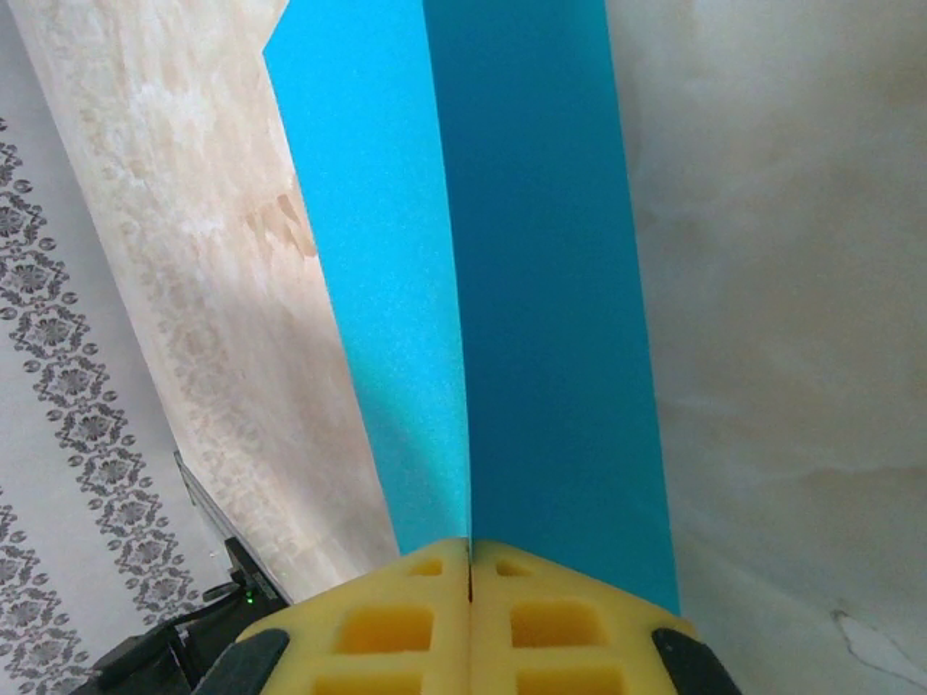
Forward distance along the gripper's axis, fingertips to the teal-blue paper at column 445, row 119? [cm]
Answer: ~1.1 centimeters.
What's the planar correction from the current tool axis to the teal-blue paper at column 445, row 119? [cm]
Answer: Left: 0.3 centimeters, up: 6.8 centimeters.
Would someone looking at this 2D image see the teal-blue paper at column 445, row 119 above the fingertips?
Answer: Yes.
